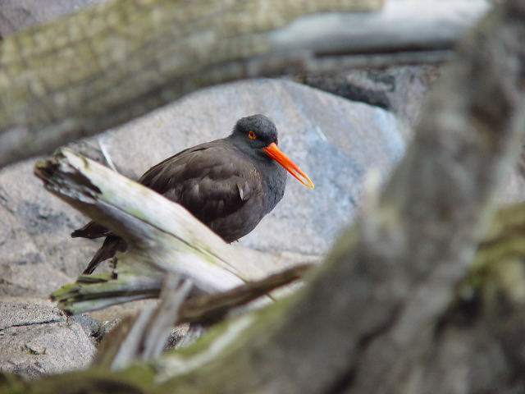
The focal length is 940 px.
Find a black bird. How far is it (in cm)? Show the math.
Position in the image: (217, 184)
Endpoints: (73, 236), (283, 154)
Span in pixels = √((283 - 73)² + (236 - 154)²) = 225 px
Real span ≈ 30.0 cm
Depth = focal length × real span / span in pixels = 940 × 30.0 / 225 = 125.3 cm
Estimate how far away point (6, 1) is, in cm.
157.9
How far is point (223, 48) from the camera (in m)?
0.77
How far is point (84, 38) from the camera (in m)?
0.78
